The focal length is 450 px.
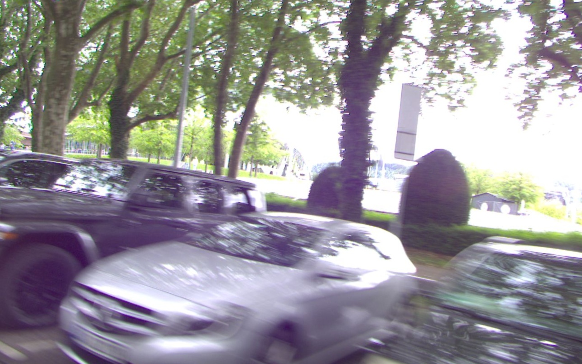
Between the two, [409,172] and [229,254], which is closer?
[229,254]

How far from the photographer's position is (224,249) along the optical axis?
4420mm

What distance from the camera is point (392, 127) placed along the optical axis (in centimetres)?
722

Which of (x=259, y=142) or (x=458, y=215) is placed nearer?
(x=458, y=215)

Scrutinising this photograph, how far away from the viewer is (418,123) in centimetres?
756

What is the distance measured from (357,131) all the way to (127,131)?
12781 mm

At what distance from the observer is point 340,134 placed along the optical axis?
15441mm

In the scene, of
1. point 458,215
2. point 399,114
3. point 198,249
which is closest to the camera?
point 198,249

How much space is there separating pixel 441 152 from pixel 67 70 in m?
12.3

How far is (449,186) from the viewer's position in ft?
50.0

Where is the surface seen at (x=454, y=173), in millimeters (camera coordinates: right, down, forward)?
(5688, -294, 15412)

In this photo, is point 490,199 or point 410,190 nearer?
point 410,190

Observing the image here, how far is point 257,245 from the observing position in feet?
17.3

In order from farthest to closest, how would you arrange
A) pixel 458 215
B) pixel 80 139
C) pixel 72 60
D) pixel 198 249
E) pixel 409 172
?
1. pixel 80 139
2. pixel 409 172
3. pixel 458 215
4. pixel 72 60
5. pixel 198 249

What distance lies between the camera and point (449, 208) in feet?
49.6

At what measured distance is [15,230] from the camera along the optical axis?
4.14 metres

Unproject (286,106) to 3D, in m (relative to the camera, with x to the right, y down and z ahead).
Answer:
(-0.21, -4.08, 25.40)

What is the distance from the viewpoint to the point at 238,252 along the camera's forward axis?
4.26 m

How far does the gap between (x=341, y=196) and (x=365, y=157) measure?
1.54 metres

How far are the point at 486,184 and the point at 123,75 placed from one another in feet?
199

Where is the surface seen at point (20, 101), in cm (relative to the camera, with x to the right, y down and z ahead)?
(-1866, -530, 3183)

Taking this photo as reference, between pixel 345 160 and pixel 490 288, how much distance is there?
10.8 m

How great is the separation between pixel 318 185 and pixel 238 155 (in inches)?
139
